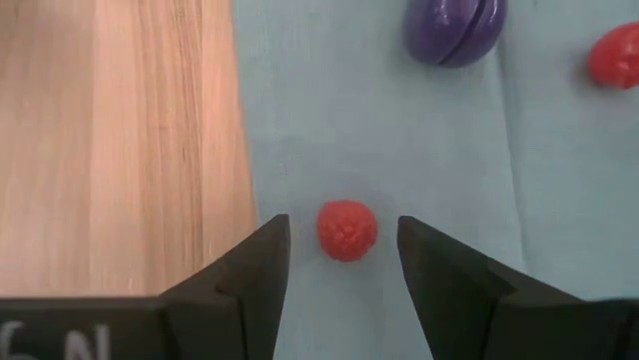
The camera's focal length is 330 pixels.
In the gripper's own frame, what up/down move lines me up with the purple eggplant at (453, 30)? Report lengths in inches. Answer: 2.5in up
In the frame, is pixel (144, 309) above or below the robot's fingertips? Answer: below
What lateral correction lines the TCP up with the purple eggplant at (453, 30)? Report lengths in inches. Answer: 1.3in to the right
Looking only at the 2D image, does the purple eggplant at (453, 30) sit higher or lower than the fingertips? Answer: higher
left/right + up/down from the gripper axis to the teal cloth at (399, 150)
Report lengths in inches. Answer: 0.9in to the right; 0.8in up
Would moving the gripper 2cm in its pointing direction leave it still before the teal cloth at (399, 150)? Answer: yes
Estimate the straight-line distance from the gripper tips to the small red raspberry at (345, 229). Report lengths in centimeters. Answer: 0.3cm
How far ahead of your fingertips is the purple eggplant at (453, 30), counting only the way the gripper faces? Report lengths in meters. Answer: 0.022m
